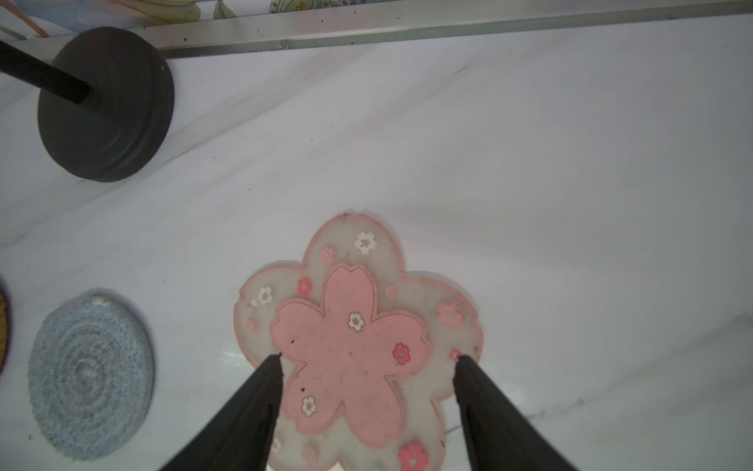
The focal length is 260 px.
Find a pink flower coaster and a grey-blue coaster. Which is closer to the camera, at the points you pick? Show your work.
Pink flower coaster: at (370, 331), depth ≈ 16.1 cm
Grey-blue coaster: at (90, 362), depth ≈ 19.1 cm
Depths: 16.1 < 19.1
Closer to the camera: pink flower coaster
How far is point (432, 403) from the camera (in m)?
0.15
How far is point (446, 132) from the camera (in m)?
0.16
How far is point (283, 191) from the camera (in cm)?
18.0
